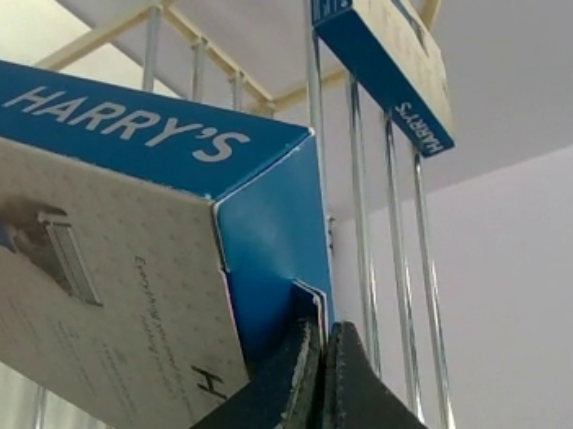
greater camera distance (pixel (217,245), pixel (131,348)): pixel (131,348)
greater camera distance (pixel (493,38), pixel (134,121)): pixel (493,38)
greater camera distance (pixel (67,85), pixel (394,418)): pixel (67,85)
